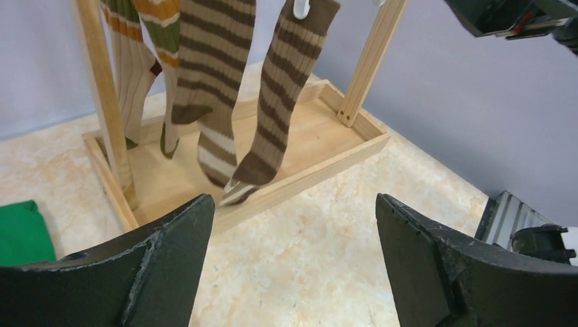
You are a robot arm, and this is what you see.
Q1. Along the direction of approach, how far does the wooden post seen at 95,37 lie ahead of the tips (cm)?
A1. 17.9 cm

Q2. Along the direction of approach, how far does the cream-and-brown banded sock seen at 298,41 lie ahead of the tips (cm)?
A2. 16.3 cm

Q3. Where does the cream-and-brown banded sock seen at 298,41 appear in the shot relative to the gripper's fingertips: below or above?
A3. above

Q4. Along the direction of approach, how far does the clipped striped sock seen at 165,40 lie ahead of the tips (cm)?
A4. 20.1 cm

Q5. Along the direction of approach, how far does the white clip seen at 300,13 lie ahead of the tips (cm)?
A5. 17.0 cm

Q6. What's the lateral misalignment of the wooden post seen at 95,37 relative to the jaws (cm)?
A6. left 18.3 cm

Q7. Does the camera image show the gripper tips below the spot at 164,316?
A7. no

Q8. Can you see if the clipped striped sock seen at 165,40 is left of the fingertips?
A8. yes

